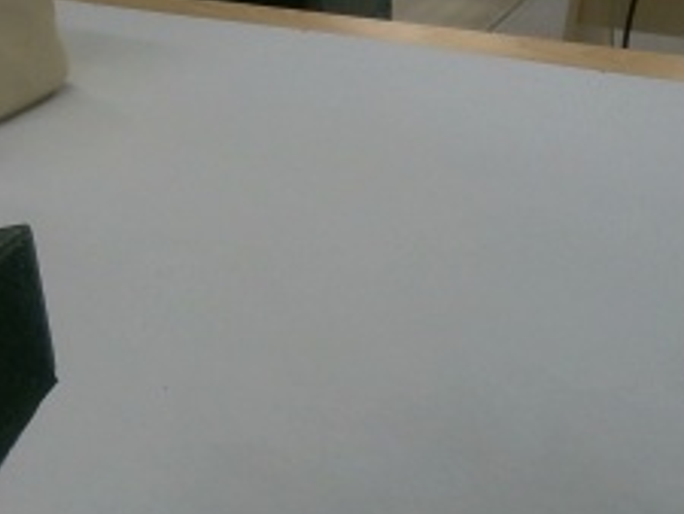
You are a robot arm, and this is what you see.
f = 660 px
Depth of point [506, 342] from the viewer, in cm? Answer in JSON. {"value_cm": 21.7}
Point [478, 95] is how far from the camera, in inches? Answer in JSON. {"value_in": 14.6}
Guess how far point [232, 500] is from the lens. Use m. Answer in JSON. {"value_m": 0.174}
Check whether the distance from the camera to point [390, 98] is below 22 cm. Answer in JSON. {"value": false}
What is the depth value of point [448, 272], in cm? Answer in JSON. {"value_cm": 24.7}
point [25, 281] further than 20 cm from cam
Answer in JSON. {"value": false}
